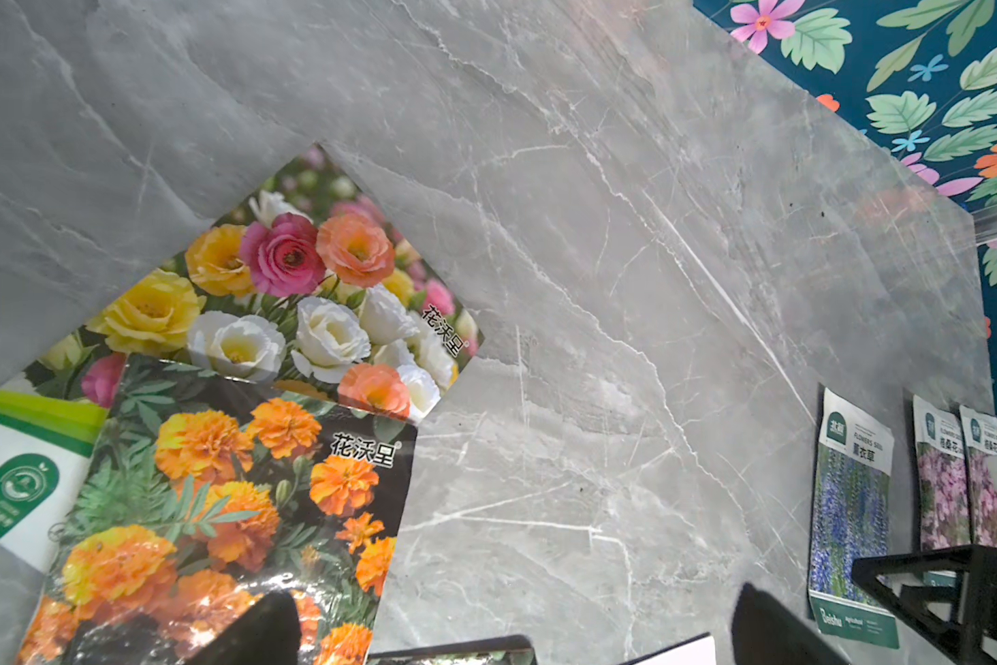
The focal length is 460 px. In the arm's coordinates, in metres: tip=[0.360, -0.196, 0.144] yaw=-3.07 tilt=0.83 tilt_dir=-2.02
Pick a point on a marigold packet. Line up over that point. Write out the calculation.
Marigold packet: pixel (244, 490)
Where the gripper would land: (390, 538)
Error right in the picture ~ -0.058 m
Error up in the picture ~ 0.019 m
Picture right, in the arm's axes = (cos(yaw), sin(yaw)) = (cos(-3.07), sin(-3.07)) = (-0.997, -0.072)
Picture up, in the arm's axes = (-sin(yaw), cos(yaw)) = (0.072, -0.997)
Move = error right * picture right + error up * picture up = -0.058 * (-0.997, -0.072) + 0.019 * (0.072, -0.997) = (0.059, -0.015) m
Goal = tip + move = (0.360, -0.196) + (0.059, -0.015) = (0.419, -0.211) m
Distance to move = sqrt(0.059**2 + (-0.015)**2) = 0.061 m
Lined up to begin with (within 0.02 m)? 0.061 >= 0.02, so no
